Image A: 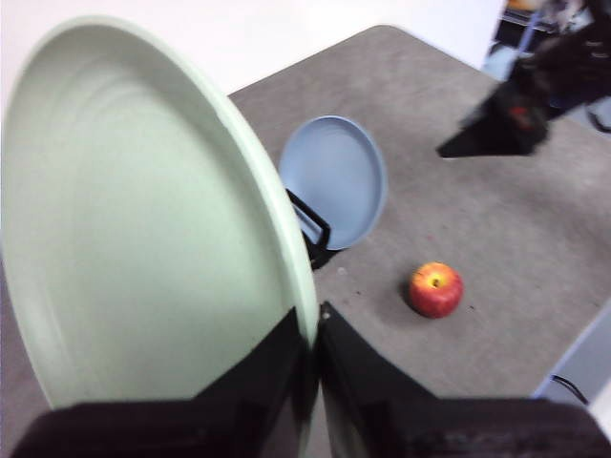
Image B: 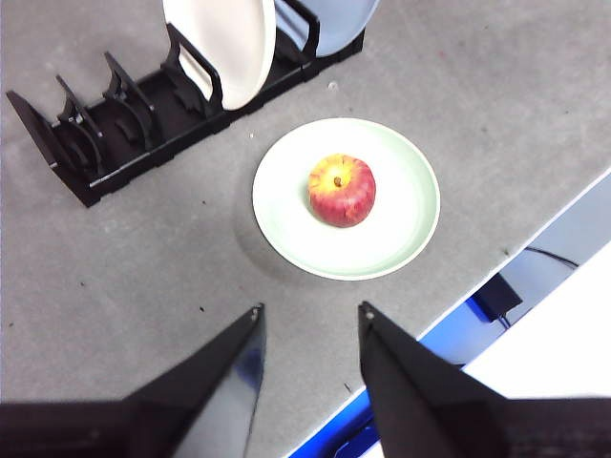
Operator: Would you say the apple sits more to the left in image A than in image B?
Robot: no
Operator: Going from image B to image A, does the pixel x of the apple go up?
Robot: yes
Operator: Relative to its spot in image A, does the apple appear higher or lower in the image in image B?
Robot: higher
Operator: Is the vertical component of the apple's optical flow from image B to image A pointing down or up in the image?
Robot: down
